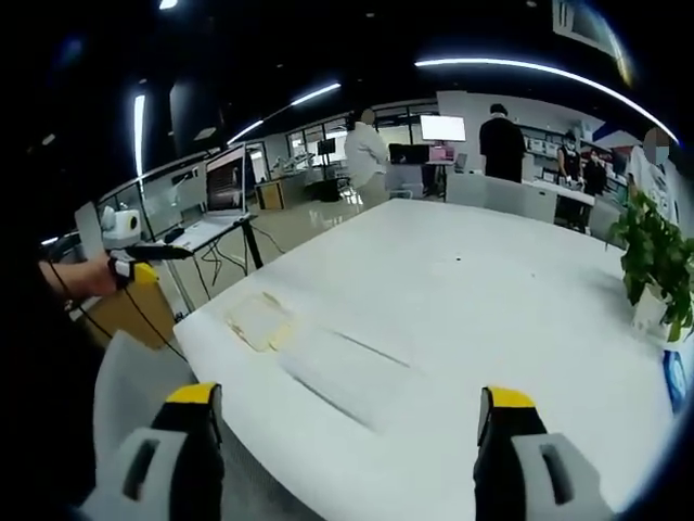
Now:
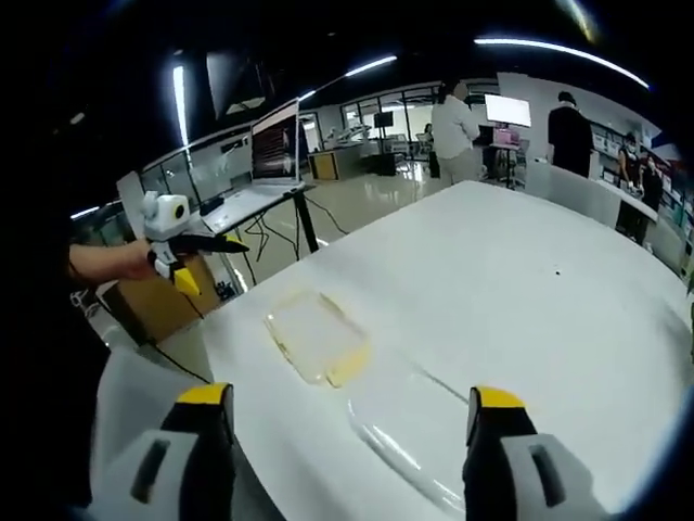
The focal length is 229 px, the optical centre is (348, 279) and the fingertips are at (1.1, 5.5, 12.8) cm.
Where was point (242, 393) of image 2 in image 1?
[212, 367]
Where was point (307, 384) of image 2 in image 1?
[256, 352]
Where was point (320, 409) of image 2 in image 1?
[266, 365]
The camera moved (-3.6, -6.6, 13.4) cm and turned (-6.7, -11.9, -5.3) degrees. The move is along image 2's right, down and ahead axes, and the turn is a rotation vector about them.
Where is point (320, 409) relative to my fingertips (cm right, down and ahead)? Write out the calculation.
In image 1: (266, 365)
Lens distortion: too large to triangulate
Estimated depth: about 23.9 cm
Right of the camera: about -3.3 cm
Down from the camera: about 15.4 cm
Offset = (right, down, depth) - fingertips = (-3.3, 15.4, 23.9) - (1.1, 5.5, 12.8) = (-4.4, 9.9, 11.1) cm
Between the fingers? no
